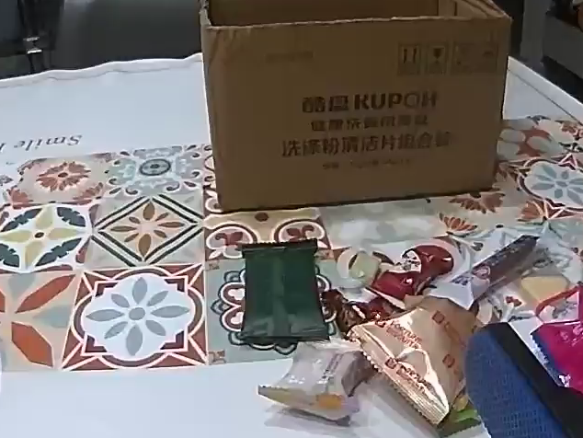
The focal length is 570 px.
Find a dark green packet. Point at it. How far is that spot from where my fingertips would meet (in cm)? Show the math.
Where the fingertips would meet: at (230, 314), depth ≈ 13.1 cm
Dark green packet: at (282, 289), depth ≈ 35.1 cm
Forward = object depth - fingertip depth = 35.1 - 13.1 = 22.0 cm
Right of the fingertips ≈ 3.3 cm
Down from the fingertips ≈ 4.2 cm
Straight-line distance = sqrt(forward^2 + right^2 + down^2) = sqrt(22.0^2 + 3.3^2 + 4.2^2) = 22.6 cm
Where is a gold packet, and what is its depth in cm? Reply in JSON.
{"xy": [409, 354], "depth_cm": 26.2}
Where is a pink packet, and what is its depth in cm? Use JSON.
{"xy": [581, 337], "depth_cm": 25.7}
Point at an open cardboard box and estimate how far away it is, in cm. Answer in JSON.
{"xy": [352, 102], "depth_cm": 40.0}
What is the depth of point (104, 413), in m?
0.283
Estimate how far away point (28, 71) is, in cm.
169.2
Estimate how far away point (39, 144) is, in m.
0.593
